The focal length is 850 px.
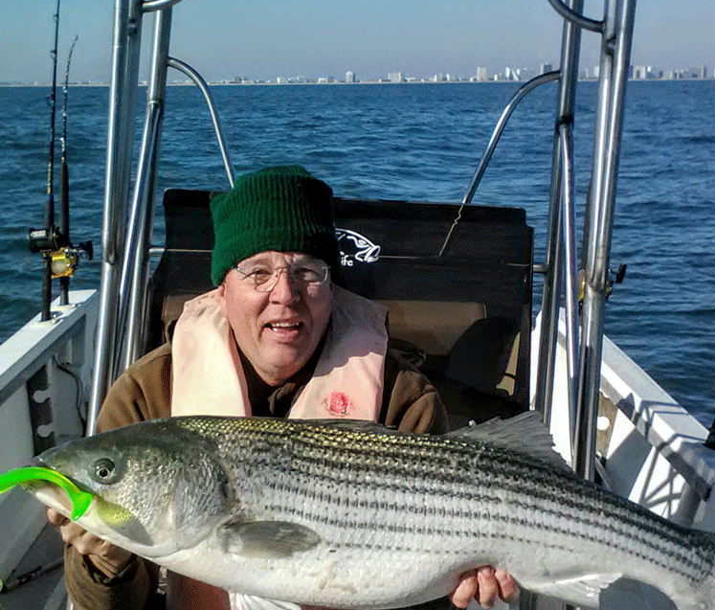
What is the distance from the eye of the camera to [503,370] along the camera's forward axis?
493cm

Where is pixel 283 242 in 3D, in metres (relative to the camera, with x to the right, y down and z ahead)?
(-0.26, -0.22, 2.97)

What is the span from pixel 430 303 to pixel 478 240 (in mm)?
493

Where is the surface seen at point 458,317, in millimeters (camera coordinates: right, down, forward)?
(602, 75, 5097)

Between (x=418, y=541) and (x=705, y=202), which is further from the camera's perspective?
(x=705, y=202)

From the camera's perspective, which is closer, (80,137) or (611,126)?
(611,126)

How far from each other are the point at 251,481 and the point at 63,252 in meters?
3.67

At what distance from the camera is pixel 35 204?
21.2 m

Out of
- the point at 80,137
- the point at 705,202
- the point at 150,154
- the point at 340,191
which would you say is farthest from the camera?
the point at 80,137

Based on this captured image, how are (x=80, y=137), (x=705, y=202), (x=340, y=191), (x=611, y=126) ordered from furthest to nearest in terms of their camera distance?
(x=80, y=137), (x=705, y=202), (x=340, y=191), (x=611, y=126)

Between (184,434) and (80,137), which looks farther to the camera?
(80,137)

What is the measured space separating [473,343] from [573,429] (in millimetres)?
1552

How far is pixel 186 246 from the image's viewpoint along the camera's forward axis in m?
5.05

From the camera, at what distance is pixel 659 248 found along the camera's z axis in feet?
58.2

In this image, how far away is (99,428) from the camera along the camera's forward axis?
9.87 feet

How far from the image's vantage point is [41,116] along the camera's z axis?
48.8 metres

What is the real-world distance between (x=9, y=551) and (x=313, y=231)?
3.21m

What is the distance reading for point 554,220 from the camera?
468 cm

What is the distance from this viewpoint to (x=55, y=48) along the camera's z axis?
21.9 ft

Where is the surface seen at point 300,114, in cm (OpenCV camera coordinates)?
(-262, -868, 3930)

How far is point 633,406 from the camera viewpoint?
16.5ft

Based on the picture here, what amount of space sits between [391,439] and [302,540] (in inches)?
16.6

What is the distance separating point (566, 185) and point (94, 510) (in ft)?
8.84
